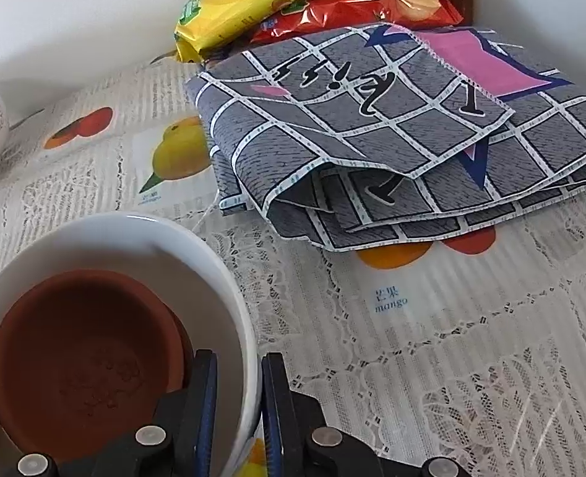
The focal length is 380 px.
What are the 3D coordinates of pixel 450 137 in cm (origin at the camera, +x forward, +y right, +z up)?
(20.2, 9.2, 5.8)

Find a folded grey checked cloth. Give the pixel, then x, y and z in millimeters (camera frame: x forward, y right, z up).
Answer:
(404, 134), at (209, 65, 60)

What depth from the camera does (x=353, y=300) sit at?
0.182m

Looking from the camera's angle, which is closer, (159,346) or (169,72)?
(159,346)

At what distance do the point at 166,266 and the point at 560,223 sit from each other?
218 millimetres

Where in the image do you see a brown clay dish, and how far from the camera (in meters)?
(89, 337), 0.120 meters

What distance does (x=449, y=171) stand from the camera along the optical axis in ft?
0.652

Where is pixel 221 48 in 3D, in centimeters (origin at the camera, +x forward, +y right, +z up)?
(35.1, -6.6, 19.6)

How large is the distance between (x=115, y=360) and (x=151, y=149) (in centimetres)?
20.9

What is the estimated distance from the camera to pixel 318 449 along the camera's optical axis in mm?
71

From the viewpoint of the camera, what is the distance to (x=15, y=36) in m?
0.339

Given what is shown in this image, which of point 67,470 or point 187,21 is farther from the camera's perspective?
point 187,21

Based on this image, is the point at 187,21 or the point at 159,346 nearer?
the point at 159,346

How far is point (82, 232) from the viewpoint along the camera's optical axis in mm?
129

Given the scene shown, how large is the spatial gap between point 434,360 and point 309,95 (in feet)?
0.572

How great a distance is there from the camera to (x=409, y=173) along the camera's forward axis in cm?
18.9

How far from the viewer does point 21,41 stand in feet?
1.138

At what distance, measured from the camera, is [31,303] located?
10.8cm

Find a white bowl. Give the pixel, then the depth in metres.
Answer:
[133,238], 0.129 metres

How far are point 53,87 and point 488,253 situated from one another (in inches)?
20.41
